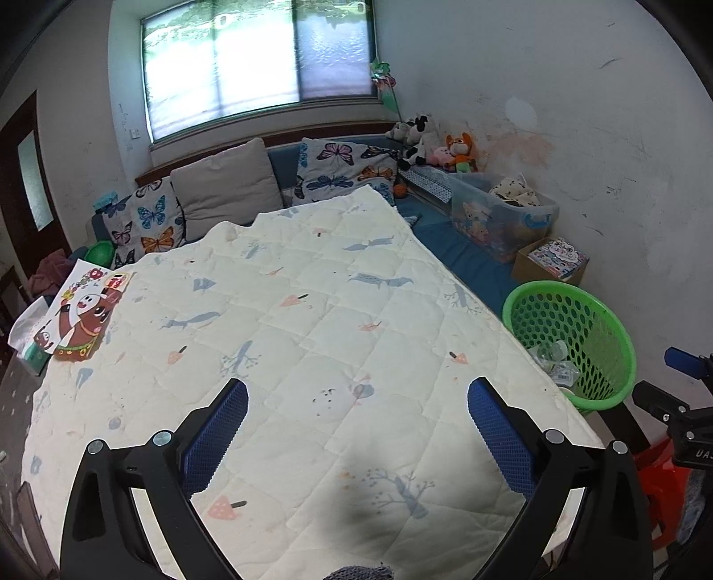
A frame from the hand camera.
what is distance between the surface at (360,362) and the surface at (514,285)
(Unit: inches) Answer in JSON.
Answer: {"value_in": 31.0}
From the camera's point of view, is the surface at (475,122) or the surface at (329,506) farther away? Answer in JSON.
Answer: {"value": "surface at (475,122)"}
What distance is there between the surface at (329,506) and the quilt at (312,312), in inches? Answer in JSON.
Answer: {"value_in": 9.1}
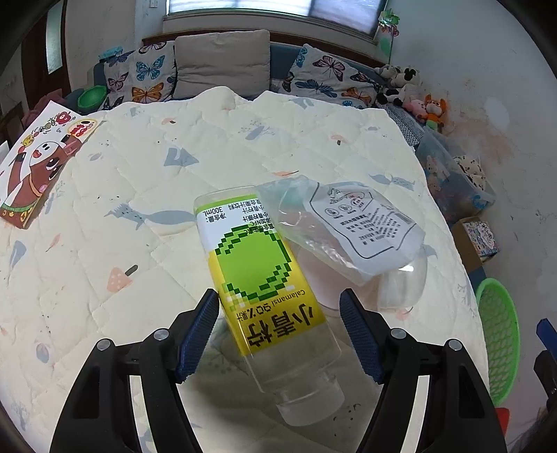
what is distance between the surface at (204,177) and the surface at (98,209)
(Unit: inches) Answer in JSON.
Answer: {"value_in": 5.0}
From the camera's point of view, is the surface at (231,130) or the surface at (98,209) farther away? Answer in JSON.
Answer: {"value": "surface at (231,130)"}
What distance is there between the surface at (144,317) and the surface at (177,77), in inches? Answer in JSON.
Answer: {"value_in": 57.8}
